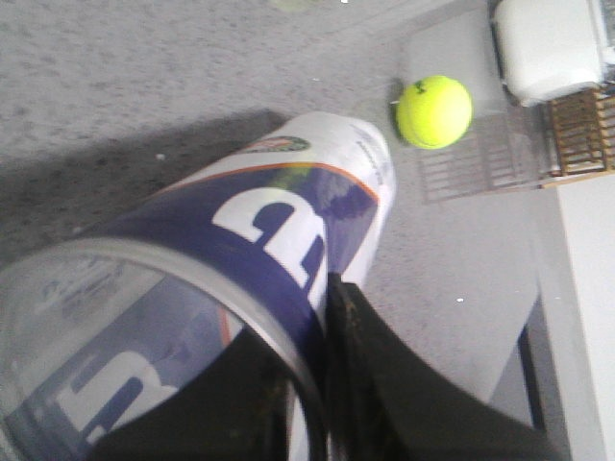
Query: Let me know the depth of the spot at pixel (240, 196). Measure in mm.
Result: 117 millimeters
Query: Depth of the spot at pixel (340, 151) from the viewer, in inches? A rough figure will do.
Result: 7 inches
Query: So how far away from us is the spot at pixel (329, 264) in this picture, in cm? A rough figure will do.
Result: 12 centimeters
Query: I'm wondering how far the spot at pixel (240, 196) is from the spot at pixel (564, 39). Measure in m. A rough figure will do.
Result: 0.81 meters
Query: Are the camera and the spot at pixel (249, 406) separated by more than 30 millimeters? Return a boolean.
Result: True
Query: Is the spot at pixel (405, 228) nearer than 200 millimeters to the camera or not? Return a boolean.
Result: False
